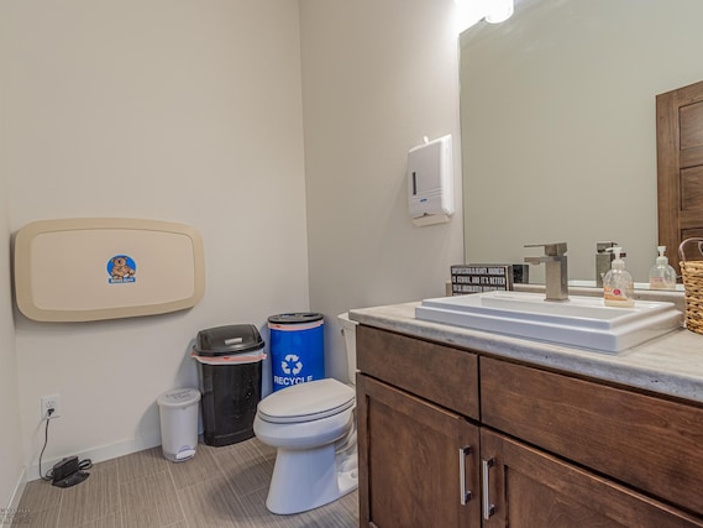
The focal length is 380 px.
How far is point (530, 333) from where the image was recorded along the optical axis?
0.78 metres

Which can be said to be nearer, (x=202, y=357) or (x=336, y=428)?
(x=336, y=428)

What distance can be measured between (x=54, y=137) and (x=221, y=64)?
39.9 inches

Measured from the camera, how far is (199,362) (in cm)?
212

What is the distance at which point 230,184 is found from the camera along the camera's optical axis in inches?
92.9

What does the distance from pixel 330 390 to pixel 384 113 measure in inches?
54.6

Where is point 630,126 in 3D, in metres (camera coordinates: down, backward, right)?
(-0.41, -1.11, 0.83)

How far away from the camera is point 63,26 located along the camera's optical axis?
1.90 m

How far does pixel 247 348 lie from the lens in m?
2.13

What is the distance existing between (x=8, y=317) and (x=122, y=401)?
686 mm

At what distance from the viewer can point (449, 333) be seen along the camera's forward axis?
90 centimetres

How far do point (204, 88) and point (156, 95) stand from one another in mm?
282

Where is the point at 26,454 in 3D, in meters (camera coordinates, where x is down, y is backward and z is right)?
(0.92, -1.82, -1.58)

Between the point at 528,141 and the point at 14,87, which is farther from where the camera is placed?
the point at 14,87

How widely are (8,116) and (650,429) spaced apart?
259 cm

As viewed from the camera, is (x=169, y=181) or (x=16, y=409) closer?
(x=16, y=409)

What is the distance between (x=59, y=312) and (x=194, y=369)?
742 millimetres

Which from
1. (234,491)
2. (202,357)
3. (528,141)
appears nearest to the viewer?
(528,141)

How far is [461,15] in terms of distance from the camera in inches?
60.2

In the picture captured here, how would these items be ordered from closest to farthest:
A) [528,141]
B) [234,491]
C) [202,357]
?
[528,141]
[234,491]
[202,357]

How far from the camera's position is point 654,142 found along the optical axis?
106 centimetres

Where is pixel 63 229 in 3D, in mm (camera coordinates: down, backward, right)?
(-171, -1853, -1420)

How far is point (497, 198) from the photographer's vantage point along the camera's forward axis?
1473 millimetres
